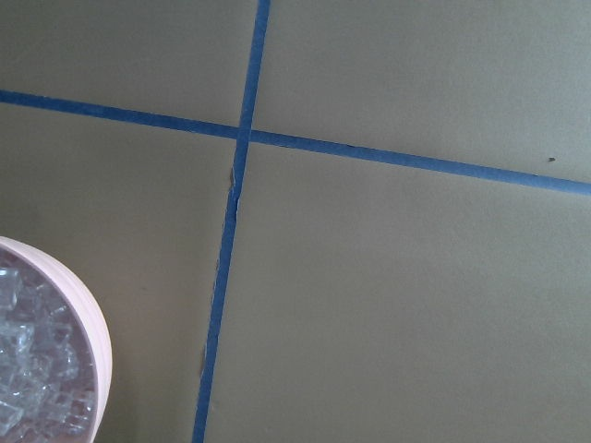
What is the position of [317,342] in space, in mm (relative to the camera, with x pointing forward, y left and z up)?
(365, -18, -105)

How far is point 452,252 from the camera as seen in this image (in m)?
0.365

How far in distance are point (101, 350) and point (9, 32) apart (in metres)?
0.267

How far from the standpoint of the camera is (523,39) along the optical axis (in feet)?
1.173

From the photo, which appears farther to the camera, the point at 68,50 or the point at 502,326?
the point at 502,326

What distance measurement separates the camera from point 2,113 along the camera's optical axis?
0.346 metres

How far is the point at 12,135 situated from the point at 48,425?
227 millimetres

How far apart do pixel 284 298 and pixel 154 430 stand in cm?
15.8

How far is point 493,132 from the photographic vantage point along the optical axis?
0.361 metres

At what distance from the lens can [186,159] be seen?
35.3 centimetres

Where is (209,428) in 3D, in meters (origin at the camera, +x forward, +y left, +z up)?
(0.365, 0.075, -0.178)

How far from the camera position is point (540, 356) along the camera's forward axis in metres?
0.372

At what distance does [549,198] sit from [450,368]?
0.556ft

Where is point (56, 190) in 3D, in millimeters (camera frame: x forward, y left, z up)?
(351, 197, 24)

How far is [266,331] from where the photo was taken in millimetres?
363

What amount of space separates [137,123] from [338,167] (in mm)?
170

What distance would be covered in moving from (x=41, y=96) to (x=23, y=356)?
203mm

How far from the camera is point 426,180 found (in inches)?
14.20

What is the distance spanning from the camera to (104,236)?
1.160 feet
